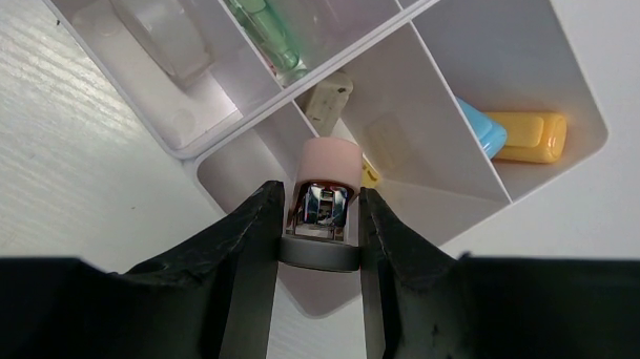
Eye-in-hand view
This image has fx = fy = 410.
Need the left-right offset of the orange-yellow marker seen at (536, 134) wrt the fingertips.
9.5 centimetres to the right or so.
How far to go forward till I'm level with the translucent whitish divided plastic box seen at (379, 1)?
Around 6.5 centimetres forward.
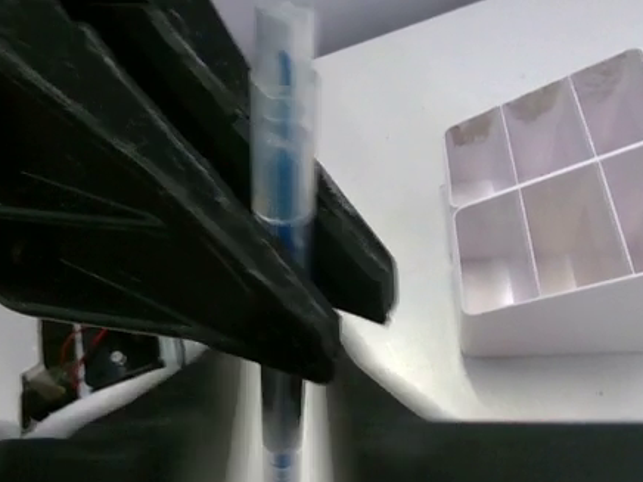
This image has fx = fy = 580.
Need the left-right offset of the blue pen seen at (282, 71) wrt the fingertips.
0.3 centimetres to the right or so.
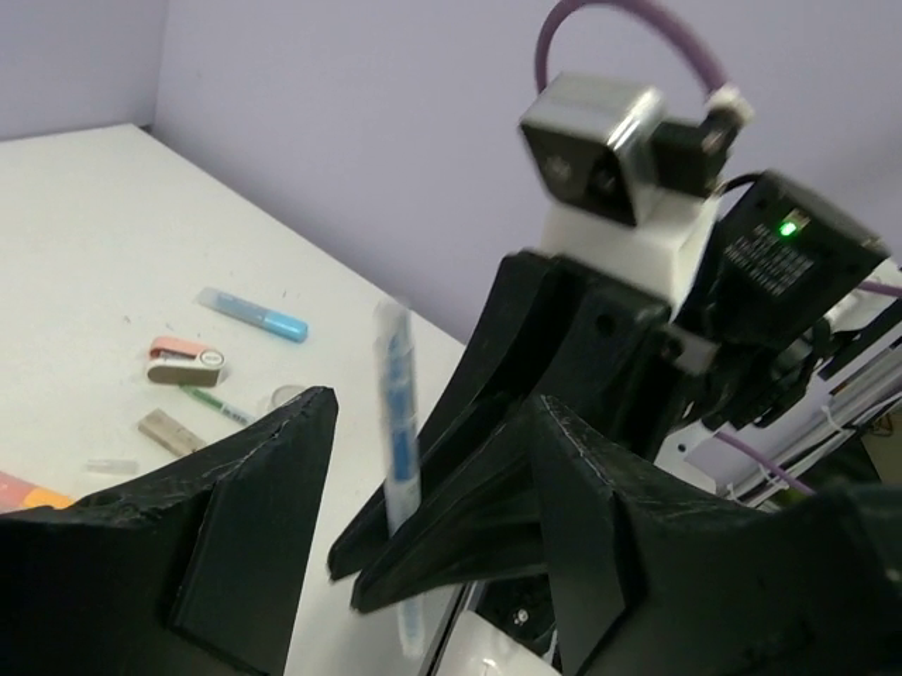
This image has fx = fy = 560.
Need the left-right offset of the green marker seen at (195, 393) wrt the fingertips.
22.9 centimetres to the left or so.
